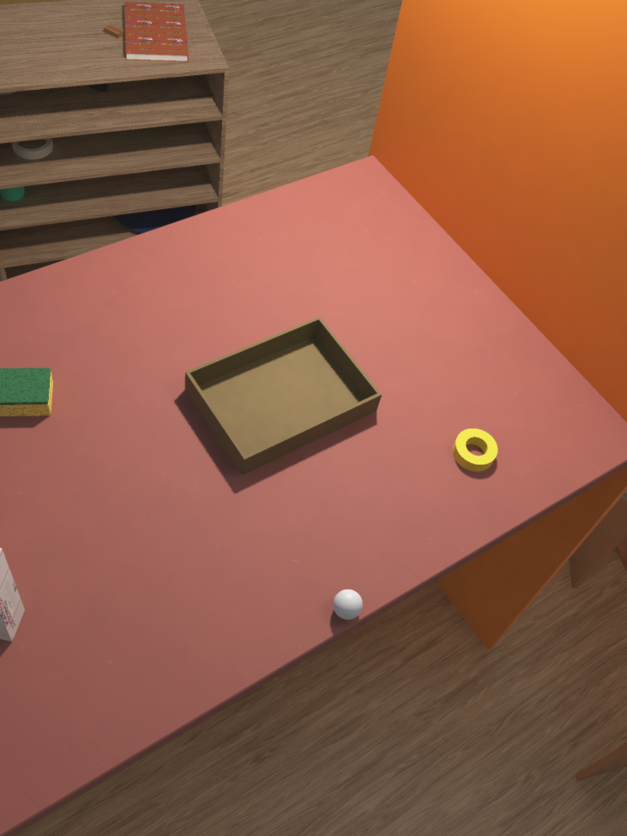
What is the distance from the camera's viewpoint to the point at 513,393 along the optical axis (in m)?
1.33

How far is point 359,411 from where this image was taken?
4.091 ft

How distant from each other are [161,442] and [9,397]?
0.686 feet

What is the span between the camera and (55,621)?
1.04 m

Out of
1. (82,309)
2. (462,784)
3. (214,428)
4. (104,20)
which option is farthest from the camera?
(104,20)

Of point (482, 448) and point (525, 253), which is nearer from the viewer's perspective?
point (482, 448)

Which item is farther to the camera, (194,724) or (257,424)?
(257,424)

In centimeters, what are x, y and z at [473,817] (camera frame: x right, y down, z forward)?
(32.9, 82.0, 179.4)

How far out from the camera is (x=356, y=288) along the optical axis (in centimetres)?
141.2

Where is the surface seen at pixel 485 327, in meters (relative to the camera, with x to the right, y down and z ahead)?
(0.275, -0.144, 1.400)

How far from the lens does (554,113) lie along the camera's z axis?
47.41 inches

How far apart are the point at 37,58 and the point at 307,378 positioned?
116.5cm

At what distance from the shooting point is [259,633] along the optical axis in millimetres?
1067

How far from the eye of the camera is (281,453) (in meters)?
1.21

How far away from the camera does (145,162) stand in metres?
2.19

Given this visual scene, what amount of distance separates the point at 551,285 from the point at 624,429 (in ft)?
0.81

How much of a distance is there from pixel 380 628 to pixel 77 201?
4.333 feet
